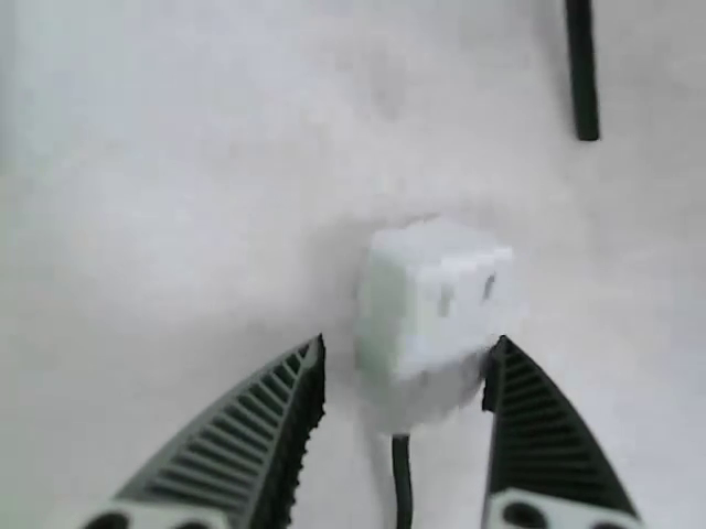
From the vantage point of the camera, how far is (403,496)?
0.509ft

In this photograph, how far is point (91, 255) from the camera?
112 mm

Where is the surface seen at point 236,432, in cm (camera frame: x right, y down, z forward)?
(-2.0, 3.3, 9.5)

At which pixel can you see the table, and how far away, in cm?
(167,166), 10.2 cm

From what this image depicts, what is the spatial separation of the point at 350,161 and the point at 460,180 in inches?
0.97

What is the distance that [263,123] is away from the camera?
9.9 centimetres

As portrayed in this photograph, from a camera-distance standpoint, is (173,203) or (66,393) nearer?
(173,203)

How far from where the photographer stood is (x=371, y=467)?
0.512ft

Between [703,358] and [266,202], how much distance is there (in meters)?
0.13

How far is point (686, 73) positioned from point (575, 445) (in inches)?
2.97

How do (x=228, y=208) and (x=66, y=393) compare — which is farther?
(x=66, y=393)

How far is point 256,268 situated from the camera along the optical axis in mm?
117

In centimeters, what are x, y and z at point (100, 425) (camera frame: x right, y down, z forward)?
(-6.6, 4.6, 13.9)

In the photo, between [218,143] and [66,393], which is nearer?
[218,143]

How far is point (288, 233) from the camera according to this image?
112 mm

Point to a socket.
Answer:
(437,303)

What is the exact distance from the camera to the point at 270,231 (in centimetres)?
11.2

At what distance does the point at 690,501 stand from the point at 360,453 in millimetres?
128

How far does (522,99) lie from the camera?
3.96 inches
